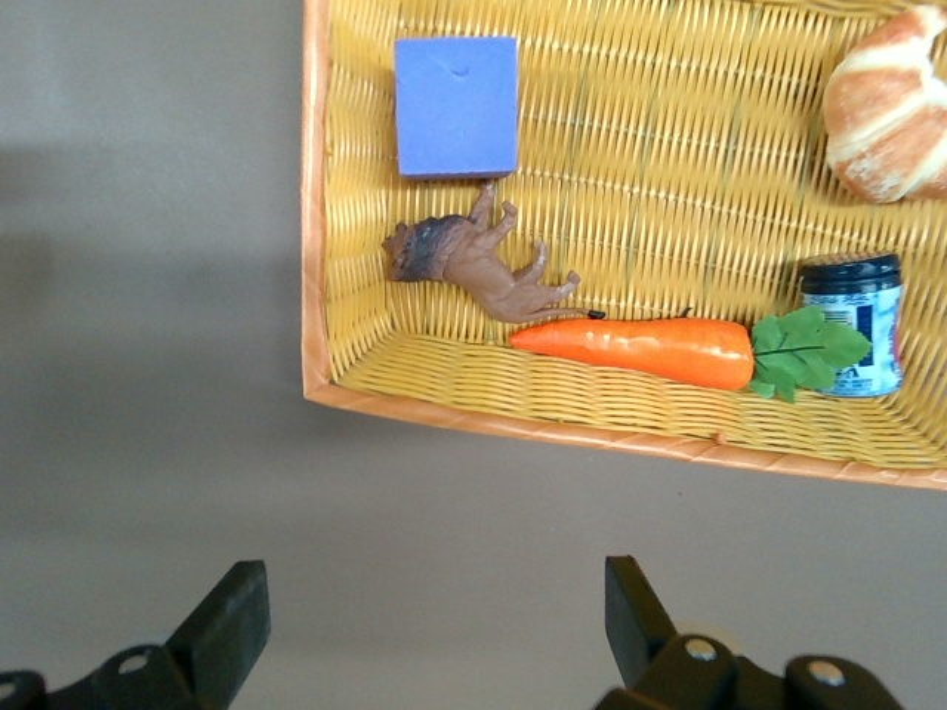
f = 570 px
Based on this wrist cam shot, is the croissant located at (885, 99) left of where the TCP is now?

no

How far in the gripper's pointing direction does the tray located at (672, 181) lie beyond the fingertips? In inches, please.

8 inches

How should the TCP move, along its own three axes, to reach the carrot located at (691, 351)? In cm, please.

14 centimeters right; 4 centimeters up; 17 centimeters forward

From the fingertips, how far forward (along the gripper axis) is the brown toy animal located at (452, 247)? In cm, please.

17 centimeters

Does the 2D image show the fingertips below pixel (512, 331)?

yes

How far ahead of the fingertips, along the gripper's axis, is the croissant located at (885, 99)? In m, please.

0.14 meters

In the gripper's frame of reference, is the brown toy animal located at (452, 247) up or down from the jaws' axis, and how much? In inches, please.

4 inches up

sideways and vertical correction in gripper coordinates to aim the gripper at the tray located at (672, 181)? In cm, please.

13 centimeters right; 14 centimeters up

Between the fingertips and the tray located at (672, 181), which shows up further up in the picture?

the tray located at (672, 181)

